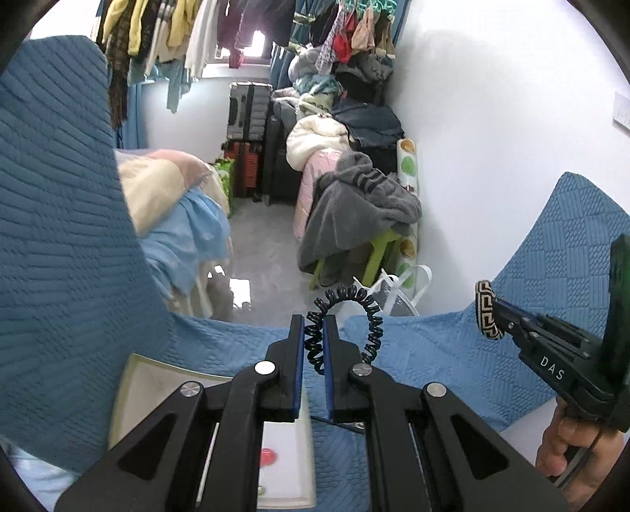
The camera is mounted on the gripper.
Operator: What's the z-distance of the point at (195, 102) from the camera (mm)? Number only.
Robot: 1584
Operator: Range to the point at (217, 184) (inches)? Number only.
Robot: 29.7
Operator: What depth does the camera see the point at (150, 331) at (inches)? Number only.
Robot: 12.6
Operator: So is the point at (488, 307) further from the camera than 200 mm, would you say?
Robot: No.
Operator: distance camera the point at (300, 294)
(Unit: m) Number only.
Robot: 1.104
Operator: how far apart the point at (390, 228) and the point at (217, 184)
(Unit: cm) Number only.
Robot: 61.3
